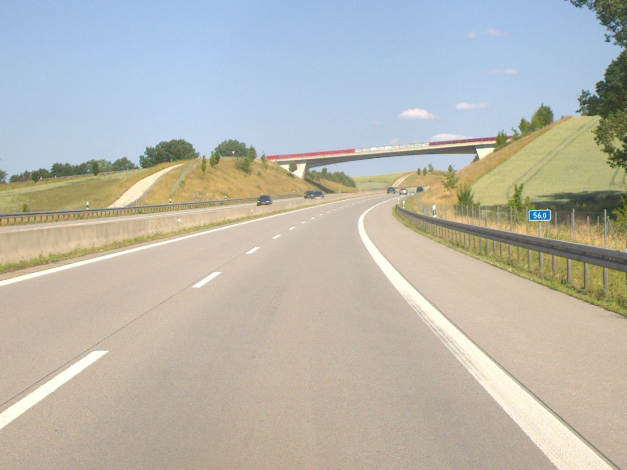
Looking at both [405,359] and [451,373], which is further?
[405,359]

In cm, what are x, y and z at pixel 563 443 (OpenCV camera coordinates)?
(159, 131, 1022)

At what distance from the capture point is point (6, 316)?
68.2ft

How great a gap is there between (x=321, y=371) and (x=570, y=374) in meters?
2.21

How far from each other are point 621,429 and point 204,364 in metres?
5.20

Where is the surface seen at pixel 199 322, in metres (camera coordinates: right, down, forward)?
(-1.41, 1.07, 19.99)

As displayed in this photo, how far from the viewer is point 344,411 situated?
11.8m

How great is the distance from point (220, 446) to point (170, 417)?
130cm

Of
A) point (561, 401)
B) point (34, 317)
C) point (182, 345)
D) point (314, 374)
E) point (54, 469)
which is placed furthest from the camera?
point (34, 317)

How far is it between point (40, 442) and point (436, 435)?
99.9 inches

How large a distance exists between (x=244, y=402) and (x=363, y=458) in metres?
2.65

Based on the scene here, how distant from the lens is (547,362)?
1524 cm

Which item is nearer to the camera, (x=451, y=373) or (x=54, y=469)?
(x=54, y=469)

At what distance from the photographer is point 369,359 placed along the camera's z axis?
15527 mm

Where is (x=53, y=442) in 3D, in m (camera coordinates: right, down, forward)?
(-1.63, 1.29, 10.11)

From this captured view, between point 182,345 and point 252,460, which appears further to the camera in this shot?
point 182,345

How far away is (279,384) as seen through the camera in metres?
13.5

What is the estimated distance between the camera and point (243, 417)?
11331 mm

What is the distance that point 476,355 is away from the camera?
52.0 ft

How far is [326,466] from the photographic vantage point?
30.5ft

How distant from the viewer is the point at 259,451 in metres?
9.85

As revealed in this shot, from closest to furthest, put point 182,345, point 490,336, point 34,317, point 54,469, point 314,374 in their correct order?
1. point 54,469
2. point 314,374
3. point 182,345
4. point 490,336
5. point 34,317

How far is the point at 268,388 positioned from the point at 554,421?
2773mm
